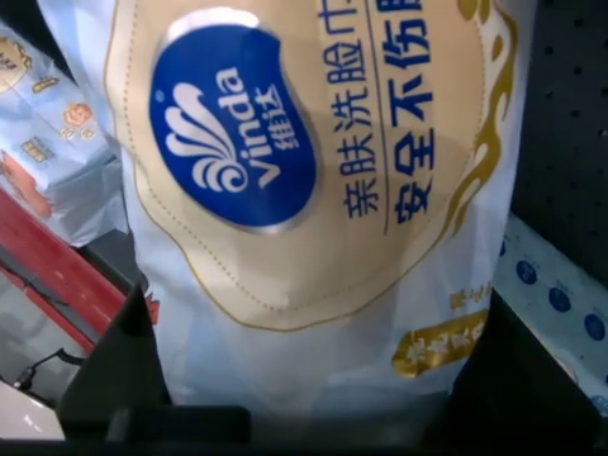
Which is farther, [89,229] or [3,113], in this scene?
[89,229]

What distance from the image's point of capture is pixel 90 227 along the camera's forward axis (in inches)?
13.10

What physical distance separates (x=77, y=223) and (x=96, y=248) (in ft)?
0.12

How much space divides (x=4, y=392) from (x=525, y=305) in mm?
1001

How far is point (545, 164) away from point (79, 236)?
39.8 cm

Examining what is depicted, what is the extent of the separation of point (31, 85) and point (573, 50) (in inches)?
15.28

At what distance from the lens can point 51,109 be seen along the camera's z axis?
27.4 centimetres

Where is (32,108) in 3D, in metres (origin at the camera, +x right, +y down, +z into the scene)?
(-0.187, -0.083, 0.270)

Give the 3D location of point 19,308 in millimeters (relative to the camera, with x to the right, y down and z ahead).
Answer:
(-777, 221, 1071)

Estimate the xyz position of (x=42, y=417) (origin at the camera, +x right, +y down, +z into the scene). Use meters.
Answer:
(-0.556, 0.404, 0.836)

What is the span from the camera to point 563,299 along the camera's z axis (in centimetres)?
34.0

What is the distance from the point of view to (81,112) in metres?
0.28

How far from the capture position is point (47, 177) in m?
0.26

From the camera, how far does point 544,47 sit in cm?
32.2

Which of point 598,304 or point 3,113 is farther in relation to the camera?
point 598,304

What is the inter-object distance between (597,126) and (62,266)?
1.479 feet

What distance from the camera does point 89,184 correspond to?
11.24 inches

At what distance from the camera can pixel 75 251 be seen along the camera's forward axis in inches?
13.39

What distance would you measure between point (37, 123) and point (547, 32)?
0.37 meters

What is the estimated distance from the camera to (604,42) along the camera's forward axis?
303 millimetres
